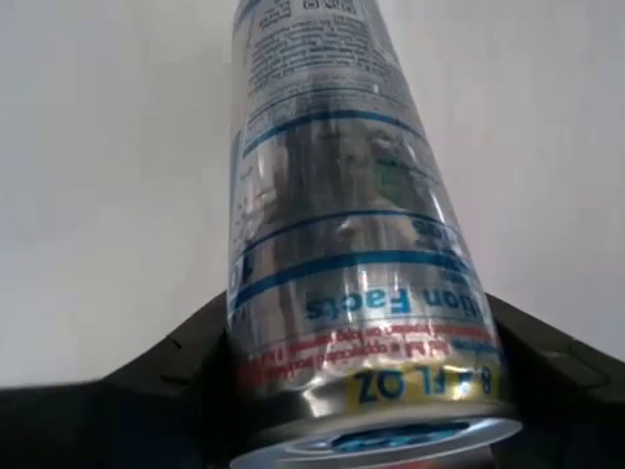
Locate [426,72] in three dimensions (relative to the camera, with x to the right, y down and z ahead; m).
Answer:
(0.066, -0.093, 0.240)

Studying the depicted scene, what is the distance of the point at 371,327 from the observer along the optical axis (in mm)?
59

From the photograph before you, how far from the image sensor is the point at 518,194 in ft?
0.89

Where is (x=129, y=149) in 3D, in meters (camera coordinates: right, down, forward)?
(-0.101, -0.047, 0.237)

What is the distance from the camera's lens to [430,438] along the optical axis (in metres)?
0.07

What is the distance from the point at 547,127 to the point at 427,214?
23.6 centimetres

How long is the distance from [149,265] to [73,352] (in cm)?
7.9

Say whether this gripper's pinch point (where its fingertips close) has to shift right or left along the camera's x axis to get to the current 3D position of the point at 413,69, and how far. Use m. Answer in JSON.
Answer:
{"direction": "right", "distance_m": 0.044}

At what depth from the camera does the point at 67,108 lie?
8.90 inches

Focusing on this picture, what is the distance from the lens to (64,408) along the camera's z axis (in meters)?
0.04

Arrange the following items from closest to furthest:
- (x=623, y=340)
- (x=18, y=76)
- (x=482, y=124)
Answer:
(x=18, y=76)
(x=482, y=124)
(x=623, y=340)

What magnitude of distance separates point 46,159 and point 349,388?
0.24m

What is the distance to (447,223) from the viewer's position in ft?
0.25

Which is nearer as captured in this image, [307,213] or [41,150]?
[307,213]

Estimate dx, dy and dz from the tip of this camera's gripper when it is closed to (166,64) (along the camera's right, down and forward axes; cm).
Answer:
(-9.1, -10.8, 11.5)

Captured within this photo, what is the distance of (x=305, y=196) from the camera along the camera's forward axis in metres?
0.07

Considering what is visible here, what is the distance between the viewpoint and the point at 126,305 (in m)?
0.27

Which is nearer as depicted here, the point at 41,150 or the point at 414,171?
the point at 414,171

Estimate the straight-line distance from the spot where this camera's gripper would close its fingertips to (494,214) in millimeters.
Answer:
200

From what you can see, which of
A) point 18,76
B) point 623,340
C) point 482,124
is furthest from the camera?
point 623,340

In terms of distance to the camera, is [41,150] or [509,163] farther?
[509,163]

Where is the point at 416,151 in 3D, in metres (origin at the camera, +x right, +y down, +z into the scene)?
(0.020, -0.016, 0.081)

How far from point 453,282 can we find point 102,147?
224 millimetres

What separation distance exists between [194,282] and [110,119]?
105 mm

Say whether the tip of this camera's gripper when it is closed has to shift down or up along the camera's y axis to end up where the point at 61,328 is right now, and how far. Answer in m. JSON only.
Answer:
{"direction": "down", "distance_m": 0.041}

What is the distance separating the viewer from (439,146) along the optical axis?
256mm
